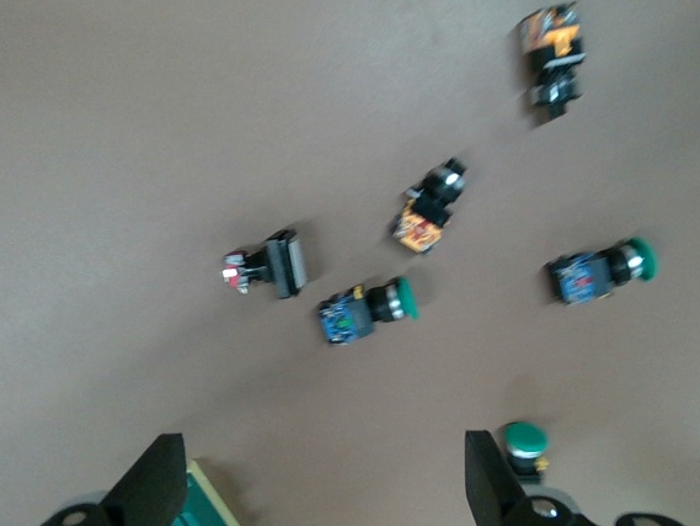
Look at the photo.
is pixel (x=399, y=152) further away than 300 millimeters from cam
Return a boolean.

True

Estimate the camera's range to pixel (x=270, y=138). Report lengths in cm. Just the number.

37.8

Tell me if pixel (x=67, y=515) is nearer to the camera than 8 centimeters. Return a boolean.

False

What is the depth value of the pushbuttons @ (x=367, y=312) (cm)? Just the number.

38.6

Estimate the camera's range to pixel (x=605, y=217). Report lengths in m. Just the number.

0.403

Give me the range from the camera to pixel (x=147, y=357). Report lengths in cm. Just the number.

42.0

